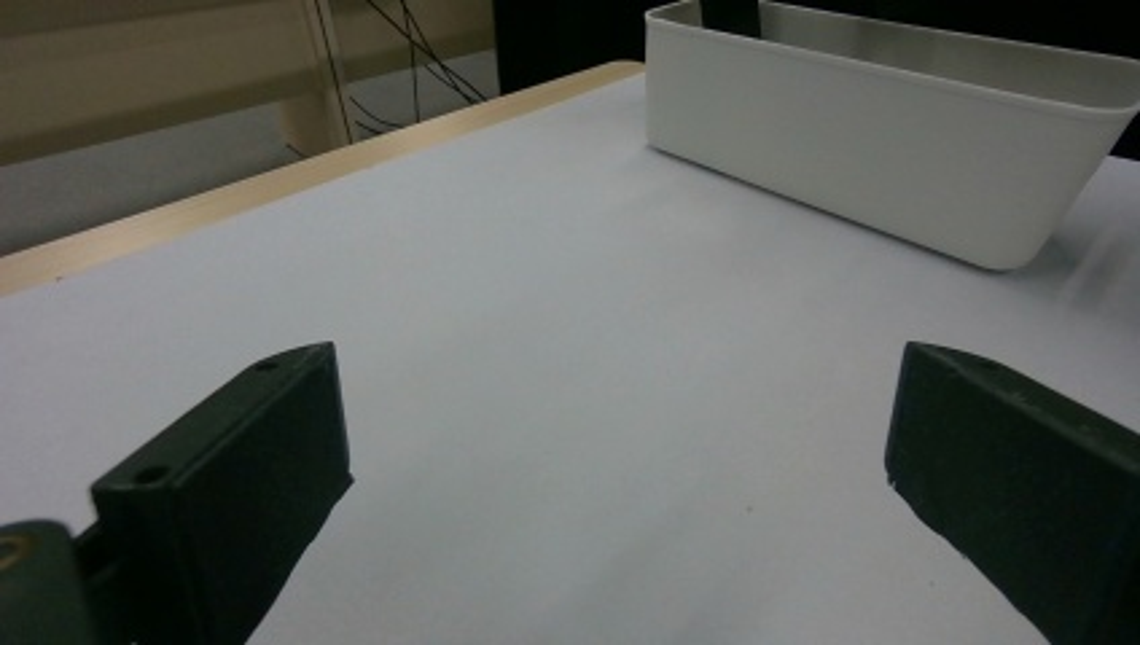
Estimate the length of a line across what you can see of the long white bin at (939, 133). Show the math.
True span ≈ 25.9 cm
Edges: (649, 99), (1093, 169)
Apparent span = √((1093 − 649)² + (169 − 99)²) = 449 px
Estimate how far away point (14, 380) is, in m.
0.265
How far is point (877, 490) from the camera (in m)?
0.223
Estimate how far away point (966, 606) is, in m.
0.190
